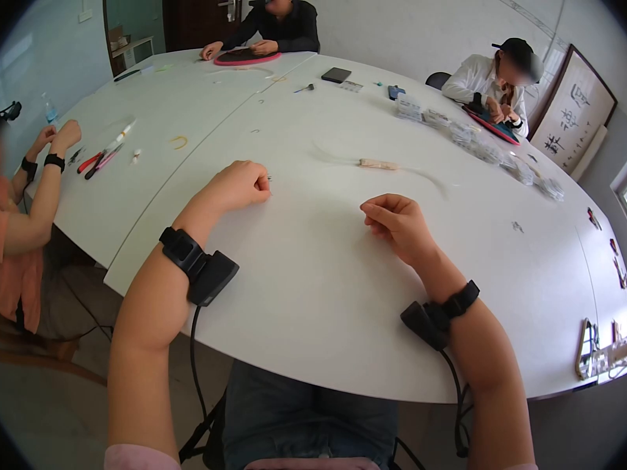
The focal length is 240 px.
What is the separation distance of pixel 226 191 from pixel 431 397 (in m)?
0.396

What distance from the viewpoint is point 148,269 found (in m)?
0.229

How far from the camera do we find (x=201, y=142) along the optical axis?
0.448 m

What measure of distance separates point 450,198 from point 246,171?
388mm

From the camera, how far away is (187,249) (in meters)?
0.251

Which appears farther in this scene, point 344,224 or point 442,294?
point 344,224

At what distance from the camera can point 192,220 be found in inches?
10.20

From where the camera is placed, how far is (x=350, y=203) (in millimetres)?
383

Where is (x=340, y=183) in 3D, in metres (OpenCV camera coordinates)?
(0.047, -0.089, 0.409)

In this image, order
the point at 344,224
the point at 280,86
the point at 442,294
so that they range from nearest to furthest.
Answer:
the point at 442,294
the point at 344,224
the point at 280,86

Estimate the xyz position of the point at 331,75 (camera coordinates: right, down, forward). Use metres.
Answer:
(0.063, -0.582, 0.736)

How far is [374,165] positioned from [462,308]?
0.305 meters

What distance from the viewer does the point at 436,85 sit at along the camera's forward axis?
117.1 cm

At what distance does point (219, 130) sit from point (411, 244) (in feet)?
1.495

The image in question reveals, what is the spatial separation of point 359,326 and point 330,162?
29.4 centimetres

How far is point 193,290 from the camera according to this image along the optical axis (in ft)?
0.832

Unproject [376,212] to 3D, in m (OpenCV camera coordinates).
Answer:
(0.084, -0.031, 0.318)

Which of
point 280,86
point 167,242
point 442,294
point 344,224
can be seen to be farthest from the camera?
point 280,86

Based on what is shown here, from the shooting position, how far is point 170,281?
0.237 m

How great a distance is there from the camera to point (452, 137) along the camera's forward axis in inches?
23.35

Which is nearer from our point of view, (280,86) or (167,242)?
(167,242)

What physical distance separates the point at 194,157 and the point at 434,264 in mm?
455
